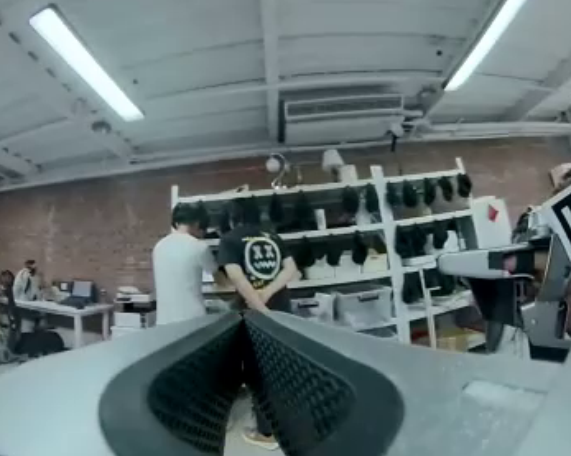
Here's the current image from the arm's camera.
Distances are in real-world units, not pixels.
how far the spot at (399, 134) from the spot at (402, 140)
The distance is about 66.5 centimetres.
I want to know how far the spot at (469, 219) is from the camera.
240.6 centimetres.
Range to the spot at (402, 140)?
Looks like 318.7 centimetres.
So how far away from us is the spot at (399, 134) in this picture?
Around 261.7 centimetres.
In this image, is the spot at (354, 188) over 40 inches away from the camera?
yes
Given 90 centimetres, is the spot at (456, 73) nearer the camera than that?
no
